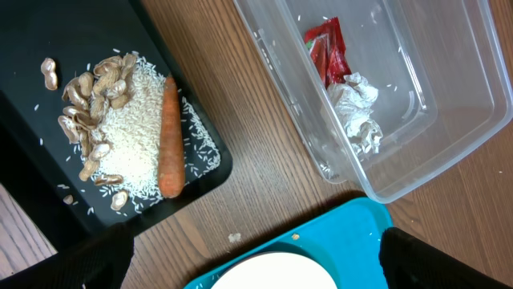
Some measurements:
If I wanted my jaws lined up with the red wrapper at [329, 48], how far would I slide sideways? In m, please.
right 0.079 meters
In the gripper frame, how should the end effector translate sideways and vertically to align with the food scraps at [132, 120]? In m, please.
left 0.130 meters, then down 0.024 meters
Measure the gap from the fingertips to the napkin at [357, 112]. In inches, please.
8.0 inches
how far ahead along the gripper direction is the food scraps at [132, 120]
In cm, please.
18.2 centimeters
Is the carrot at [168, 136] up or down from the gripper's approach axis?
down
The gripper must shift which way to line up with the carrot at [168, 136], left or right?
left
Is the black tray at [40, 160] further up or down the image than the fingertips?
up
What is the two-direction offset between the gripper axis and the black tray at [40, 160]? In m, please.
left 0.220 meters, then down 0.057 meters
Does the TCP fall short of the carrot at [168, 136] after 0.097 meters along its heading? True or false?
true
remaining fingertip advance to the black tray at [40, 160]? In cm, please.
15.6 centimeters
